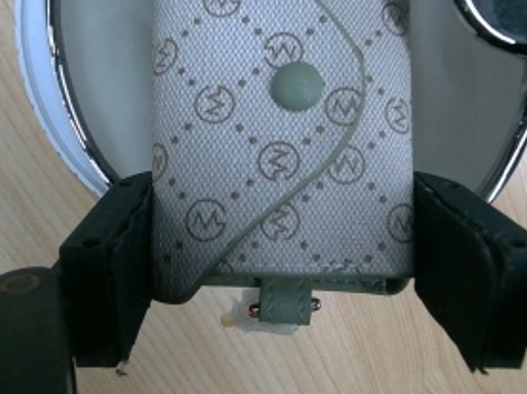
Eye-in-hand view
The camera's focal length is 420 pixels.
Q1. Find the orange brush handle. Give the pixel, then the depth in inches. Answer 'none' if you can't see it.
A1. none

Q2. Locate the matte green snap button with one point. Answer 'none' if you can't see it.
A2. column 297, row 86

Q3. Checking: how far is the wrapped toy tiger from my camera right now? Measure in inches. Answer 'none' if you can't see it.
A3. none

Q4. Where in the image can you see the woven fabric pouch? Answer 'none' if you can't see it.
A4. column 278, row 117

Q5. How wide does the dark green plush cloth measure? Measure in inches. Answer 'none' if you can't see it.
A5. none

